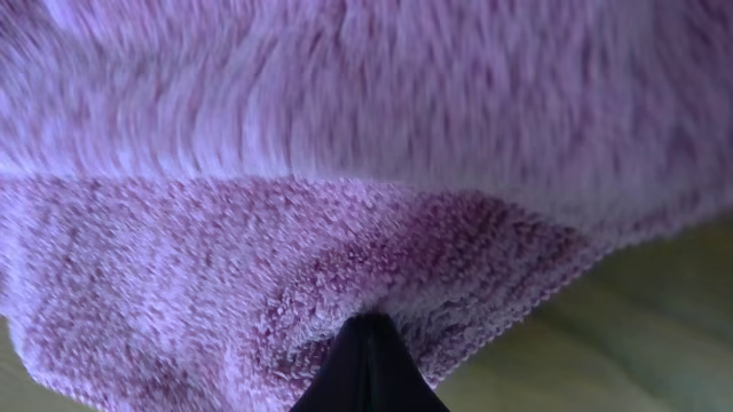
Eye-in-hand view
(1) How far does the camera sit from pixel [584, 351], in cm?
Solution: About 8.7 centimetres
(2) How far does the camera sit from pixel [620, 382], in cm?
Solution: About 8.7 centimetres
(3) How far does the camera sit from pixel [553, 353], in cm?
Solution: About 8.9 centimetres
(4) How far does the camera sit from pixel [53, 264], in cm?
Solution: About 11.2 centimetres
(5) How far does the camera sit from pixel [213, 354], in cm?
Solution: About 11.0 centimetres
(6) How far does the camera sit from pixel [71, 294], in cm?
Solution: About 11.4 centimetres
